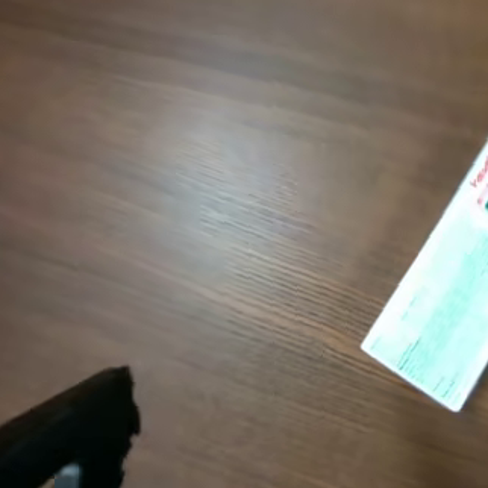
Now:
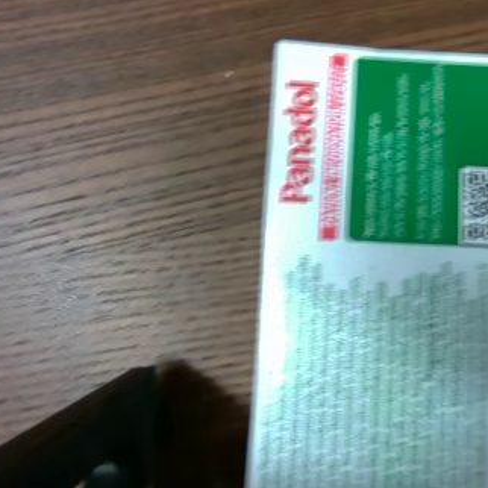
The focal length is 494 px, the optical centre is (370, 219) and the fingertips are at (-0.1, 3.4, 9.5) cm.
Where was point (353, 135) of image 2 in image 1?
out of view
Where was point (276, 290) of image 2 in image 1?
[452, 211]
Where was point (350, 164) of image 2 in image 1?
out of view
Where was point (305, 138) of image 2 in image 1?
[487, 167]
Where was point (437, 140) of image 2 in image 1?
out of view
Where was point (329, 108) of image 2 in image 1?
out of view
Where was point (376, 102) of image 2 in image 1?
out of view
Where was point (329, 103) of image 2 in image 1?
out of view
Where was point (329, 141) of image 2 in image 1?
out of view
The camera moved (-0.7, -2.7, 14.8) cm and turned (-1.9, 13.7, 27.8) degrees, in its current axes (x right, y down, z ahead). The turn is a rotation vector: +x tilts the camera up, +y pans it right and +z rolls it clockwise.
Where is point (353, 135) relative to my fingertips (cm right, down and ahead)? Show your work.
Match in image 1: out of view, so can't triangulate
Depth by eye ≈ 8.6 cm
Right of the camera = (x - centre x) * depth / focal length = (353 - 370) * 8.6 / 494 = -0.3 cm
Down from the camera = (y - centre y) * depth / focal length = (135 - 219) * 8.6 / 494 = -1.5 cm
From the fingertips = (right, down, depth) - fingertips = (-0.3, -1.5, 8.6) - (-0.1, 3.4, 9.5) = (-0.2, -4.9, -0.9) cm
Would the fingertips close on that exact spot? no
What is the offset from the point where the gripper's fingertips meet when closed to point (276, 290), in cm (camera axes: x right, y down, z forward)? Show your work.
Match in image 1: (452, 211)
Lens distortion: small
Corrected for the turn = (452, 211) rotated by (1.9, -13.7, -27.8) degrees = (321, 186)
Disparity in y = 186 - 290 = -104 px
Pixels from centre = 186 - 219 = -33 px
Depth = (focal length * move down - pixels from centre * move ahead) / disparity = (494 * (-2.7) - (-33) * 14.8) / (-104) = (-1333.8 - (-488.4)) / (-104) = -845.4 / (-104) = 8.1 cm
Right of the camera = (x - centre x) * depth / focal length = (276 - 370) * 8.1 / 494 = -1.5 cm
Down from the camera = (y - centre y) * depth / focal length = (290 - 219) * 8.1 / 494 = 1.2 cm
From the fingertips = (right, down, depth) - fingertips = (-1.5, 1.2, 8.1) - (-0.1, 3.4, 9.5) = (-1.4, -2.2, -1.4) cm
Would the fingertips close on that exact spot? no
